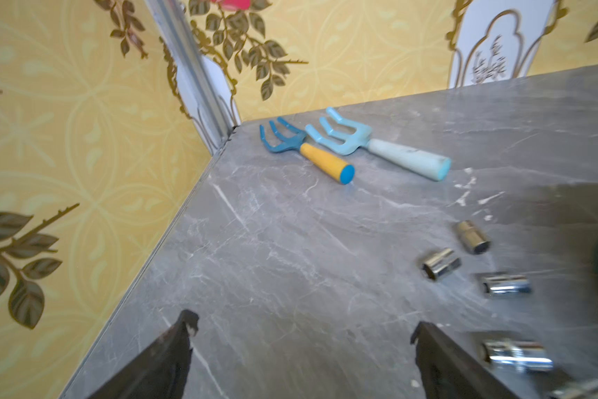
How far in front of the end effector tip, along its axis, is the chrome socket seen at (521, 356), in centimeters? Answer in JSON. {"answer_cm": 2.2}
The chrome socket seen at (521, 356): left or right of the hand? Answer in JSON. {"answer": "right"}
